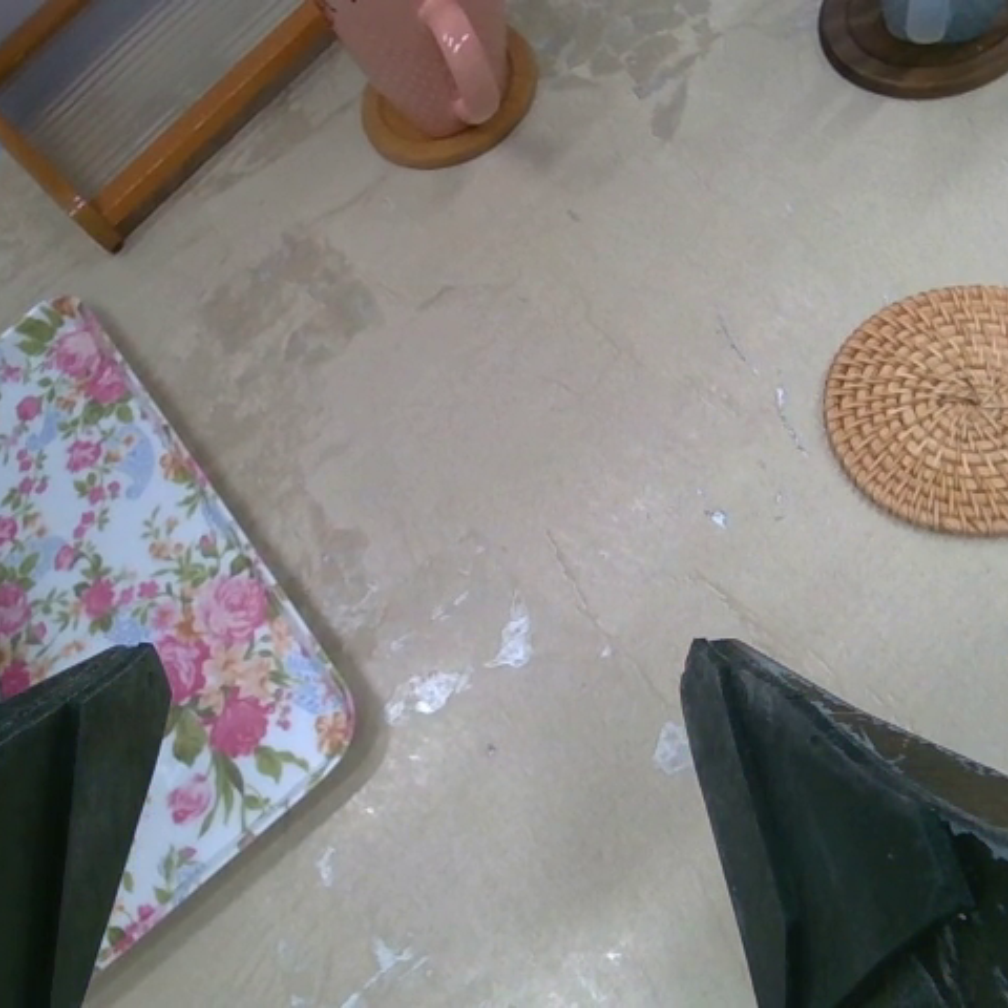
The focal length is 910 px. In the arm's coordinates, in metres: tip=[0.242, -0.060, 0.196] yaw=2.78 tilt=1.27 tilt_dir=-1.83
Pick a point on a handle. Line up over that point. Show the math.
Handle: pixel (456, 51)
Where the gripper would land: (614, 794)
Offset right in the image ≈ -0.027 m
Offset up in the image ≈ 0.259 m
Image right, in the arm's axes = (cos(yaw), sin(yaw)) = (cos(2.78), sin(2.78)) = (-0.935, 0.354)
Image up, in the arm's axes = (-sin(yaw), cos(yaw)) = (-0.354, -0.935)
Move = offset right × image right + offset up × image up = -0.027 × (-0.935, 0.354) + 0.259 × (-0.354, -0.935) = (-0.066, -0.252) m
Target = tip + move = (0.242, -0.060) + (-0.066, -0.252) = (0.176, -0.312) m
Length of the move = √((-0.066)² + (-0.252)²) = 0.260 m
Already lined up (within 0.02 m)? 0.260 ≥ 0.02, so no
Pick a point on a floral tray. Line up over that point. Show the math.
Floral tray: pixel (24, 526)
Where the gripper would land: (614, 794)
Offset right in the image ≈ -0.269 m
Offset up in the image ≈ 0.129 m
Image right, in the arm's axes = (cos(yaw), sin(yaw)) = (cos(2.78), sin(2.78)) = (-0.935, 0.354)
Image up, in the arm's axes = (-sin(yaw), cos(yaw)) = (-0.354, -0.935)
Move = offset right × image right + offset up × image up = -0.269 × (-0.935, 0.354) + 0.129 × (-0.354, -0.935) = (0.206, -0.216) m
Target = tip + move = (0.242, -0.060) + (0.206, -0.216) = (0.448, -0.276) m
Length of the move = √(0.206² + (-0.216)²) = 0.298 m
Already lined up (within 0.02 m)? 0.298 ≥ 0.02, so no
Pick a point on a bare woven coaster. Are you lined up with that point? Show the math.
Bare woven coaster: pixel (981, 408)
Where the gripper would land: (614, 794)
Offset right in the image ≈ 0.138 m
Offset up in the image ≈ 0.124 m
Image right, in the arm's axes = (cos(yaw), sin(yaw)) = (cos(2.78), sin(2.78)) = (-0.935, 0.354)
Image up, in the arm's axes = (-sin(yaw), cos(yaw)) = (-0.354, -0.935)
Move = offset right × image right + offset up × image up = 0.138 × (-0.935, 0.354) + 0.124 × (-0.354, -0.935) = (-0.173, -0.067) m
Target = tip + move = (0.242, -0.060) + (-0.173, -0.067) = (0.069, -0.127) m
Length of the move = √((-0.173)² + (-0.067)²) = 0.186 m
Lined up (within 0.02 m)? 0.186 ≥ 0.02, so no
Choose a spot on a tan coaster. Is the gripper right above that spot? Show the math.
Tan coaster: pixel (406, 148)
Where the gripper would land: (614, 794)
Offset right in the image ≈ -0.078 m
Offset up in the image ≈ 0.301 m
Image right, in the arm's axes = (cos(yaw), sin(yaw)) = (cos(2.78), sin(2.78)) = (-0.935, 0.354)
Image up, in the arm's axes = (-sin(yaw), cos(yaw)) = (-0.354, -0.935)
Move = offset right × image right + offset up × image up = -0.078 × (-0.935, 0.354) + 0.301 × (-0.354, -0.935) = (-0.034, -0.309) m
Target = tip + move = (0.242, -0.060) + (-0.034, -0.309) = (0.208, -0.369) m
Length of the move = √((-0.034)² + (-0.309)²) = 0.311 m
Lined up (within 0.02 m)? 0.311 ≥ 0.02, so no
